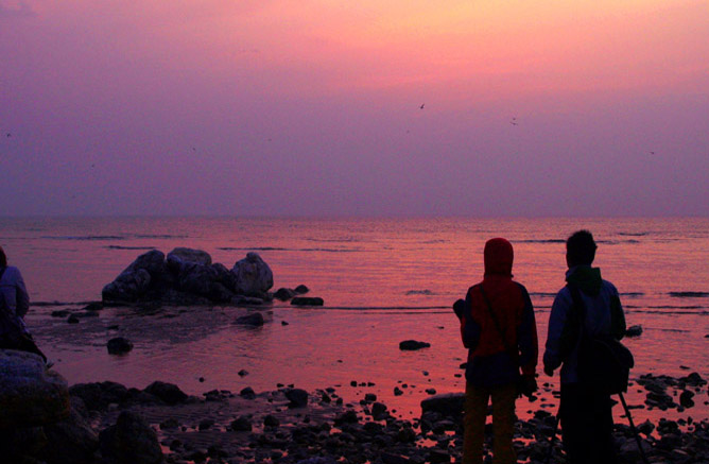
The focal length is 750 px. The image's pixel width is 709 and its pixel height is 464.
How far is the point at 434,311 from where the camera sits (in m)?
22.9

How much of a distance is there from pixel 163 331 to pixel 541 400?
35.8 feet

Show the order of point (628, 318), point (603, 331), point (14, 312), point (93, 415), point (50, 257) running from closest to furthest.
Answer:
point (603, 331) < point (14, 312) < point (93, 415) < point (628, 318) < point (50, 257)

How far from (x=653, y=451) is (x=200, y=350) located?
1030cm

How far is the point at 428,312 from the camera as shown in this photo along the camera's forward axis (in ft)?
74.4

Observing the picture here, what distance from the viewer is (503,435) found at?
6.63 m

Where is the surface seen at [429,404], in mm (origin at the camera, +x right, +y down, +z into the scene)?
(1016, 2335, 10237)

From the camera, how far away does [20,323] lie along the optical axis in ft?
26.6

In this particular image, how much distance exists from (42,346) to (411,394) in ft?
29.2

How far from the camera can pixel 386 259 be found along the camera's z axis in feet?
160

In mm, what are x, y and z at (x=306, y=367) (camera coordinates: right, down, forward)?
(-901, 2541, 14114)

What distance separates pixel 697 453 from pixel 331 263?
3747 cm

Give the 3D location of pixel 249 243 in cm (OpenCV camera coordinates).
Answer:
(-1008, 114, 7284)

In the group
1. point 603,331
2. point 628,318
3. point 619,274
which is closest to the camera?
point 603,331

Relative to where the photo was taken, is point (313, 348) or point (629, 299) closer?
point (313, 348)

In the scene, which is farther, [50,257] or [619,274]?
[50,257]

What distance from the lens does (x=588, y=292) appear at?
6603 mm

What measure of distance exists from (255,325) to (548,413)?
1111 cm

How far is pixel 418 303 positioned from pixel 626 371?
18.6m

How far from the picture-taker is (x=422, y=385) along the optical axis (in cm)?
1231

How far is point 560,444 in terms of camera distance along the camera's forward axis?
8.68 meters

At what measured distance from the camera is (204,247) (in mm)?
65808
